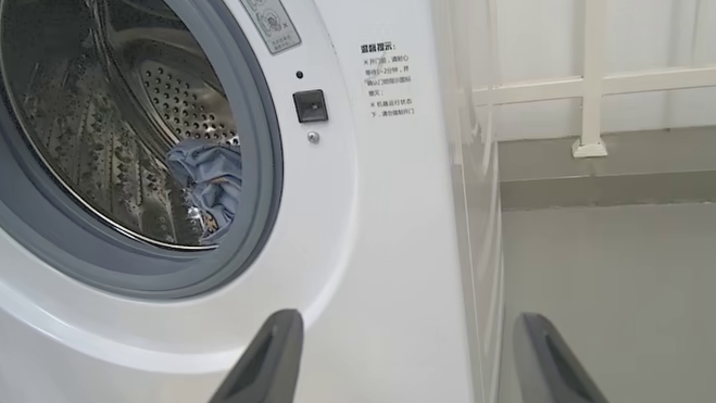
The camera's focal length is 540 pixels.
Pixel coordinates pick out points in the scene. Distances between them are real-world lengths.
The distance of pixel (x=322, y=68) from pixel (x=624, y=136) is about 1001 millimeters.
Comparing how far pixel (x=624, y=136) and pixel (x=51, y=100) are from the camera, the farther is pixel (x=624, y=136).
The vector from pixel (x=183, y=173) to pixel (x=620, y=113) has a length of 949 millimeters.
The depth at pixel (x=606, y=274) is 850 millimeters.
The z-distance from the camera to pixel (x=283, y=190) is 411 millimeters.
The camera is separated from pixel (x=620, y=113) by 1126 millimeters.
